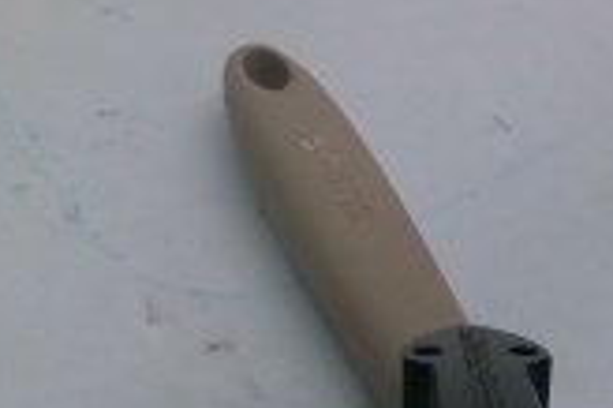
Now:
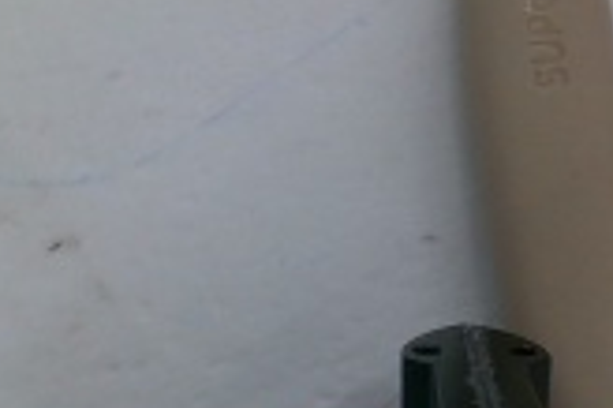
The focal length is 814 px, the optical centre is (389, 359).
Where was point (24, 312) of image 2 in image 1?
[184, 400]
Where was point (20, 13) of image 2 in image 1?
[186, 152]
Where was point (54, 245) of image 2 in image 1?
[212, 346]
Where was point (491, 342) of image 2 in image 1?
on the gripper
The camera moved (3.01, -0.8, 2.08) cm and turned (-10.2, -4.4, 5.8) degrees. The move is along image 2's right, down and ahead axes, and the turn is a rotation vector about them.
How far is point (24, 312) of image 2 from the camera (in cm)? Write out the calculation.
Same point in image 1: (184, 400)
Lens distortion: small
With the camera's turn undone = (184, 400) rotated by (10.2, 4.4, -5.8) degrees = (246, 272)
Shift in x = 246 - 24 = 222 px
Pixels from centre = 246 - 389 = -143 px
Depth = (focal length * move right - pixels from centre * move ahead) / shift = (814 * 3.01 - (-143) * 2.08) / 222 = (2450.14 - (-297.44)) / 222 = 2747.58 / 222 = 12.4 cm
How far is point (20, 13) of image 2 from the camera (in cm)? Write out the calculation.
Same point in image 1: (186, 152)
Lens distortion: small
With the camera's turn undone = (186, 152) rotated by (10.2, 4.4, -5.8) degrees = (213, 14)
Shift in x = 213 - 20 = 193 px
Pixels from centre = 213 - 389 = -176 px
Depth = (focal length * move right - pixels from centre * move ahead) / shift = (814 * 3.01 - (-176) * 2.08) / 193 = (2450.14 - (-366.08)) / 193 = 2816.22 / 193 = 14.6 cm
